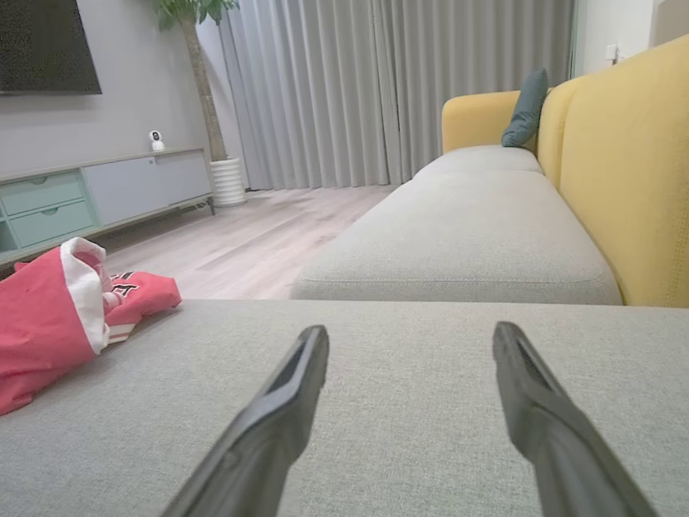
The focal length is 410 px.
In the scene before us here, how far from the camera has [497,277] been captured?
61.1 cm

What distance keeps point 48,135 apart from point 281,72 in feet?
6.711

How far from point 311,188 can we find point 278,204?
0.781 m

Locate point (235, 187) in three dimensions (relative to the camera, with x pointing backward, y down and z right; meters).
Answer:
(-3.746, -0.593, -0.911)

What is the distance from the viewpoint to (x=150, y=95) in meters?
3.313

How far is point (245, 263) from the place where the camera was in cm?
204.8

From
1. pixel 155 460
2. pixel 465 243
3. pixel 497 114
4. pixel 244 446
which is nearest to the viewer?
pixel 244 446

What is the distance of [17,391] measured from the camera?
37.4 centimetres

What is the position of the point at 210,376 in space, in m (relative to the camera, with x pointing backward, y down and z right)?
(-0.367, 0.103, -0.116)

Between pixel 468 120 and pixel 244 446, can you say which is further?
pixel 468 120

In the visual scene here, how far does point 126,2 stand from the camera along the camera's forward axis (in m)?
3.120

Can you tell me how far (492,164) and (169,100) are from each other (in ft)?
9.049

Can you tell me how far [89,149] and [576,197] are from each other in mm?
2907

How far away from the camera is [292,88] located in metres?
4.047

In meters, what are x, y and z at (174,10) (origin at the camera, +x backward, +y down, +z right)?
(-3.311, -1.782, -1.213)

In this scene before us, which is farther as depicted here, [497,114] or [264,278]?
[497,114]

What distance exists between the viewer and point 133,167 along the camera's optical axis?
8.960 ft

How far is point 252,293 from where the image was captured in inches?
65.09

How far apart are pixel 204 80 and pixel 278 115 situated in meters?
0.738

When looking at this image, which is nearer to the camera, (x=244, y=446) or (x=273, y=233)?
(x=244, y=446)

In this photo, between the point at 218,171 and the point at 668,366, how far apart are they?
3.648 m

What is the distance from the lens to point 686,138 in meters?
0.449

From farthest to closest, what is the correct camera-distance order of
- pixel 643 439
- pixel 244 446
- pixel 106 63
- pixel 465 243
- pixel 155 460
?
pixel 106 63
pixel 465 243
pixel 155 460
pixel 643 439
pixel 244 446
